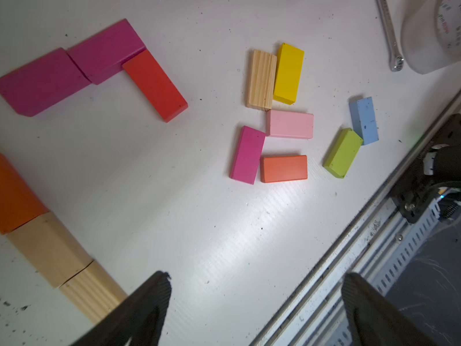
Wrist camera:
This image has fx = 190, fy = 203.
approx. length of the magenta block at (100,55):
59 millimetres.
